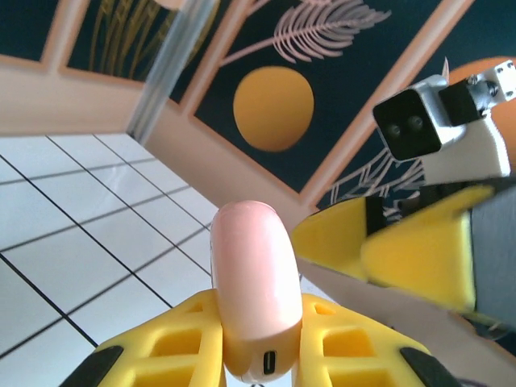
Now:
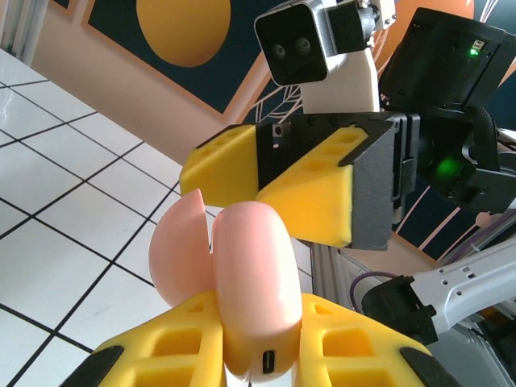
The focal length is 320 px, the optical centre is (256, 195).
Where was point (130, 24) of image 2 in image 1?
[226, 116]
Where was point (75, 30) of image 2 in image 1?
[183, 120]
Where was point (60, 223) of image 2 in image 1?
[152, 282]
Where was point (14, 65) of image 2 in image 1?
[132, 146]
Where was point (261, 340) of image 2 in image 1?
moved
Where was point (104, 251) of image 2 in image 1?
hidden
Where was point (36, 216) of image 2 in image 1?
[135, 273]
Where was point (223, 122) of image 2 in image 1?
[300, 201]
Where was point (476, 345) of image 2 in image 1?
out of view
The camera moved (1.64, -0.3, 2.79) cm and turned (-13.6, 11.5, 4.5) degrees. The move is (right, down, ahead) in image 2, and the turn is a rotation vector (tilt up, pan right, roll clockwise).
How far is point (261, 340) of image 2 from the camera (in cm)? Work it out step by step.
Same point in image 1: it moved, so can't triangulate
Depth by eye ≈ 6.8 cm
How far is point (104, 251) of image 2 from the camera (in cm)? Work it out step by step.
Same point in image 1: hidden, so can't triangulate
Depth by eye ≈ 37.2 cm
